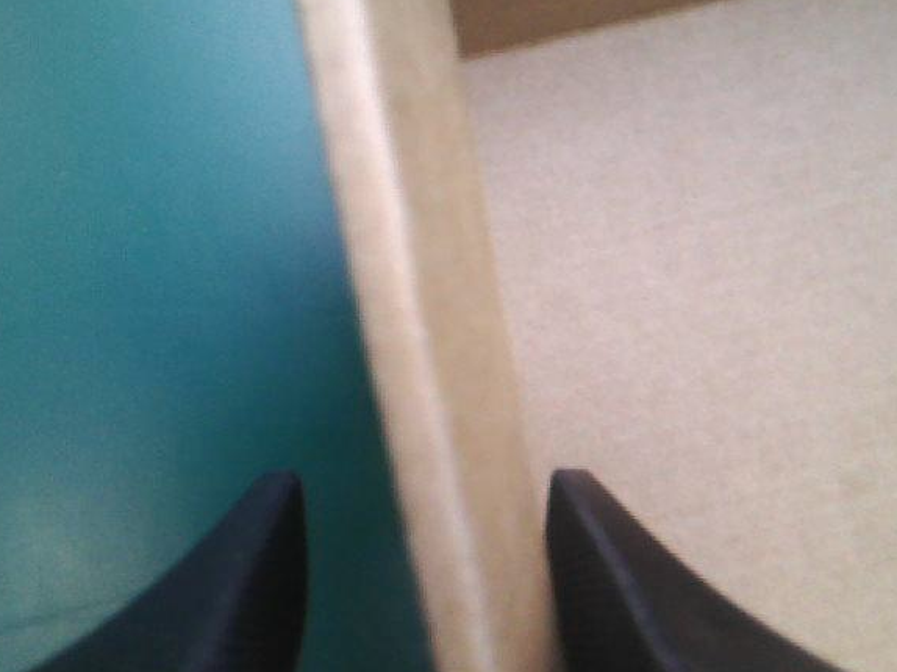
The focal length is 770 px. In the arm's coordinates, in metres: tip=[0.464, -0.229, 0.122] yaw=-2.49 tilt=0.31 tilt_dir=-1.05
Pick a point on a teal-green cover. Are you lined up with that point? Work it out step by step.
Teal-green cover: at (144, 346)
Spot straight below the gripper: (424, 480)
Gap right in the picture ≈ -0.051 m
Gap up in the picture ≈ 0.027 m
Picture right, in the arm's axes = (cos(yaw), sin(yaw)) = (cos(-2.49), sin(-2.49)) = (-0.795, -0.606)
Picture up, in the arm's axes = (-sin(yaw), cos(yaw)) = (0.606, -0.795)
Move = gap right × picture right + gap up × picture up = -0.051 × (-0.795, -0.606) + 0.027 × (0.606, -0.795) = (0.057, 0.009) m
Target = tip + move = (0.464, -0.229) + (0.057, 0.009) = (0.521, -0.220) m
Distance to move = √(0.057² + 0.009²) = 0.058 m
Lined up (within 0.02 m)? 0.058 ≥ 0.02, so no
